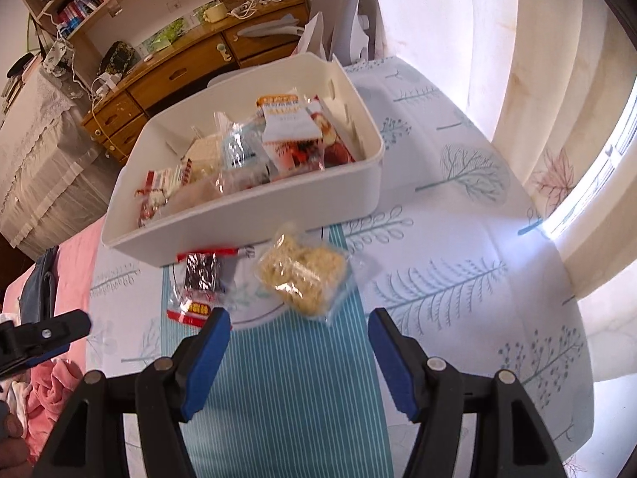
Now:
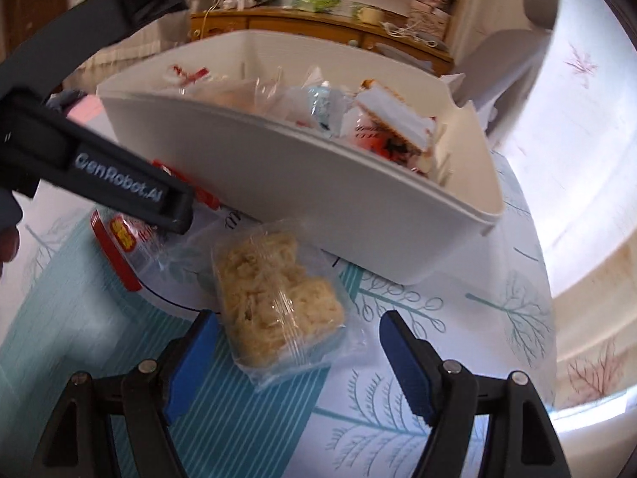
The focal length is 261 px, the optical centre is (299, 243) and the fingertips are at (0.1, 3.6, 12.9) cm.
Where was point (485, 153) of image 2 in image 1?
[358, 102]
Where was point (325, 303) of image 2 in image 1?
[328, 258]
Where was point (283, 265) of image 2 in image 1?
[294, 255]
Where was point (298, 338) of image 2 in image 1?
[326, 284]
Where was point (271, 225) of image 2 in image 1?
[273, 239]
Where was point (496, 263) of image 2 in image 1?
[426, 151]
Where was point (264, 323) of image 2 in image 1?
[306, 290]
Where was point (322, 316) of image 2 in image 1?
[331, 266]
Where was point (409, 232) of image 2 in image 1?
[342, 194]
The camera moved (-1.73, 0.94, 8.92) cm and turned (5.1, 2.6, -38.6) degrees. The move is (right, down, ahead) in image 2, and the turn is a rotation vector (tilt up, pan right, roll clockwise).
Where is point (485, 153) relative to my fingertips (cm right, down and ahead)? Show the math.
Match in image 1: (358, 102)
Lens distortion: too large to triangulate
Depth by eye ≈ 13.7 cm
Right of the camera ≈ 12.7 cm
Down from the camera ≈ -6.2 cm
From the fingertips = (right, down, depth) − fingertips = (12.7, -6.2, 13.7) − (0.1, 3.6, 12.9) = (12.6, -9.8, 0.8) cm
Would closing now pinch that exact spot? no
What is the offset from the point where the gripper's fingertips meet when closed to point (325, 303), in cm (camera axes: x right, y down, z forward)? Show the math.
Match in image 1: (328, 258)
Lens distortion: small
With the camera's turn undone = (328, 258) rotated by (-5.1, -2.6, 38.6) degrees = (294, 291)
Parallax in x = 294 − 325 = -31 px
Pixels from centre = 294 − 299 = -5 px
Depth = (focal length × move right − pixels from centre × move ahead) / parallax = (261 × (-1.73) − (-5) × 8.92) / (-31) = (-451.53 − (-44.6)) / (-31) = -406.93 / (-31) = 13.1 cm
Right of the camera = (x − centre x) × depth / focal length = (325 − 299) × 13.1 / 261 = 1.3 cm
Down from the camera = (y − centre y) × depth / focal length = (303 − 243) × 13.1 / 261 = 3.0 cm
From the fingertips = (right, down, depth) − fingertips = (1.3, 3.0, 13.1) − (0.1, 3.6, 12.9) = (1.2, -0.6, 0.2) cm
Would closing now pinch that exact spot? yes
